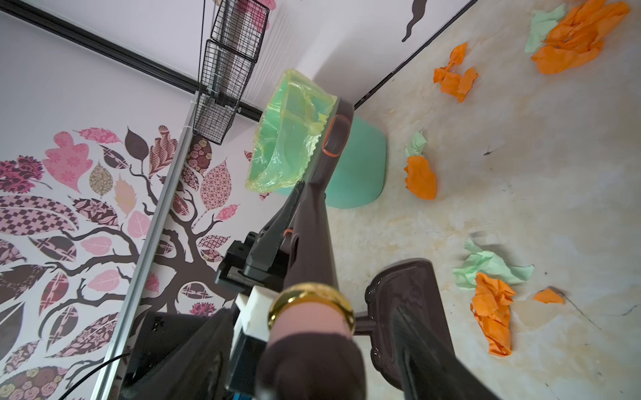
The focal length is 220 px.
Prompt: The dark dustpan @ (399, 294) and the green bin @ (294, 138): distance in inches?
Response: 12.2 inches.

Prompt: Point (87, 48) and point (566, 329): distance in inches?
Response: 42.8 inches.

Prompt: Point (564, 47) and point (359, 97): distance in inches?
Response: 19.1 inches.

